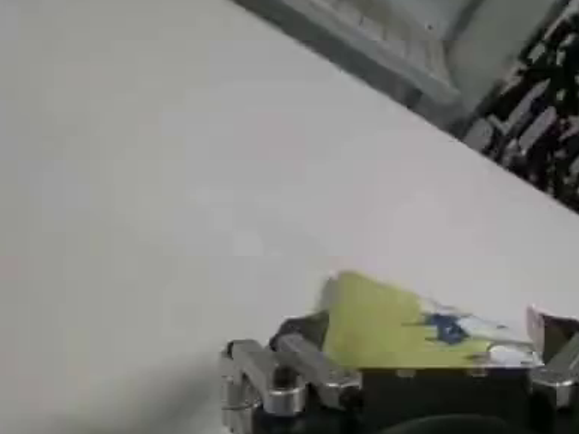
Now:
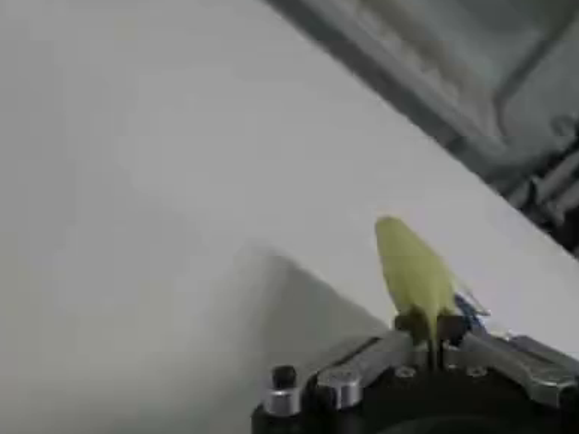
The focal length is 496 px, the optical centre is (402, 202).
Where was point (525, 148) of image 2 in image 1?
[477, 90]
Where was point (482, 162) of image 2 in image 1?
[438, 110]
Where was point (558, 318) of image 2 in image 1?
[505, 238]
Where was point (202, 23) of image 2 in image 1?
out of view
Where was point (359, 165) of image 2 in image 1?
[271, 108]
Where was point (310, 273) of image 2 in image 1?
[205, 209]
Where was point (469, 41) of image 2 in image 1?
out of view
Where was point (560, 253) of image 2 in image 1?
[510, 180]
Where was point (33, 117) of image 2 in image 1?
out of view
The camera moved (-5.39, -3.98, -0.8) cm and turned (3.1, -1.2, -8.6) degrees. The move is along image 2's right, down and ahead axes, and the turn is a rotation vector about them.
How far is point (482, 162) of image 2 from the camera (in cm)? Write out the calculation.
Same point in image 1: (438, 110)
Lens distortion: small
Corrected for the turn = (438, 110) rotated by (-3.1, 1.2, 8.6) degrees = (459, 144)
Parallax in x = 459 − 482 = -23 px
Pixels from centre = 459 − 402 = 57 px
Depth = (focal length × move right − pixels from centre × move ahead) / parallax = (496 × (-5.39) − 57 × (-0.8)) / (-23) = (-2673.44 − (-45.6)) / (-23) = -2627.84 / (-23) = 114.3 cm
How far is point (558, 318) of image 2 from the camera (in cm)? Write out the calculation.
Same point in image 1: (505, 238)
Lens distortion: small
Corrected for the turn = (505, 238) rotated by (-3.1, 1.2, 8.6) degrees = (508, 281)
Parallax in x = 508 − 558 = -50 px
Pixels from centre = 508 − 402 = 106 px
Depth = (focal length × move right − pixels from centre × move ahead) / parallax = (496 × (-5.39) − 106 × (-0.8)) / (-50) = (-2673.44 − (-84.8)) / (-50) = -2588.64 / (-50) = 51.8 cm
